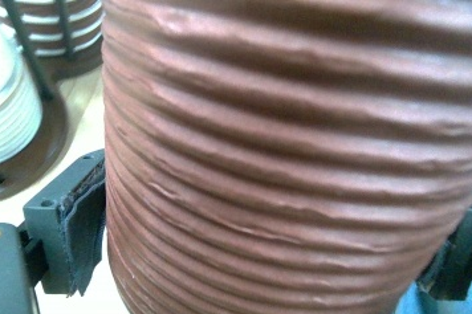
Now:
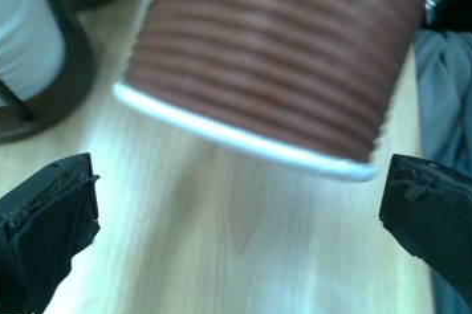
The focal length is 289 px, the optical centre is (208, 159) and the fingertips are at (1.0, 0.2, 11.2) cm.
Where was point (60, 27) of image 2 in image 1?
[40, 97]
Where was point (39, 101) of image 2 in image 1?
[8, 166]
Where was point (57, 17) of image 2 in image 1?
[38, 88]
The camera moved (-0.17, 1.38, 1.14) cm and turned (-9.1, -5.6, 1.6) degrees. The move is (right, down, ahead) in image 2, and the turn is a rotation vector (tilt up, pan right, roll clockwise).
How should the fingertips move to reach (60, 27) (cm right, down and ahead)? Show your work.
Same point in image 1: (40, 97)
Lens distortion: small
With the camera's turn undone = (40, 97) rotated by (9.1, 5.6, -1.6) degrees = (67, 56)
Shift in y = 56 - 27 = 29 px
Pixels from centre = 56 - 159 = -103 px
Depth = (focal length * move down - pixels from centre * move ahead) / shift = (289 * 1.38 - (-103) * 1.14) / 29 = (398.82 - (-117.42)) / 29 = 516.24 / 29 = 17.8 cm
Right of the camera = (x - centre x) * depth / focal length = (60 - 208) * 17.8 / 289 = -9.1 cm
Down from the camera = (y - centre y) * depth / focal length = (27 - 159) * 17.8 / 289 = -8.1 cm
From the fingertips = (right, down, depth) - fingertips = (-9.1, -8.1, 17.8) - (1.0, 0.2, 11.2) = (-10.1, -8.3, 6.6) cm
Between the fingers? no
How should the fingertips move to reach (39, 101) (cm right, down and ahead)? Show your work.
Same point in image 1: (8, 166)
Lens distortion: small
With the camera's turn undone = (8, 166) rotated by (9.1, 5.6, -1.6) degrees = (46, 126)
Shift in y = 126 - 101 = 25 px
Pixels from centre = 126 - 159 = -33 px
Depth = (focal length * move down - pixels from centre * move ahead) / shift = (289 * 1.38 - (-33) * 1.14) / 25 = (398.82 - (-37.62)) / 25 = 436.44 / 25 = 17.5 cm
Right of the camera = (x - centre x) * depth / focal length = (39 - 208) * 17.5 / 289 = -10.2 cm
Down from the camera = (y - centre y) * depth / focal length = (101 - 159) * 17.5 / 289 = -3.5 cm
From the fingertips = (right, down, depth) - fingertips = (-10.2, -3.5, 17.5) - (1.0, 0.2, 11.2) = (-11.2, -3.7, 6.3) cm
Between the fingers? no
